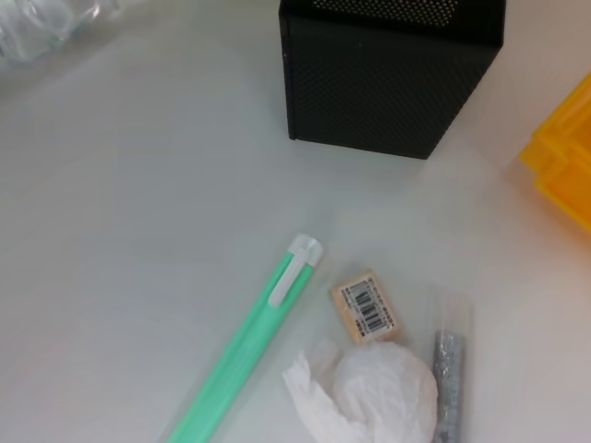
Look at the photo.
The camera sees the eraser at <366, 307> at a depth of 0.25 m.
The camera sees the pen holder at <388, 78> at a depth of 0.21 m.
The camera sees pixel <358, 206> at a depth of 0.28 m.
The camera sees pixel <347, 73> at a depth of 0.21 m.
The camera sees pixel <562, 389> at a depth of 0.25 m.
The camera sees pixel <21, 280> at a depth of 0.27 m.
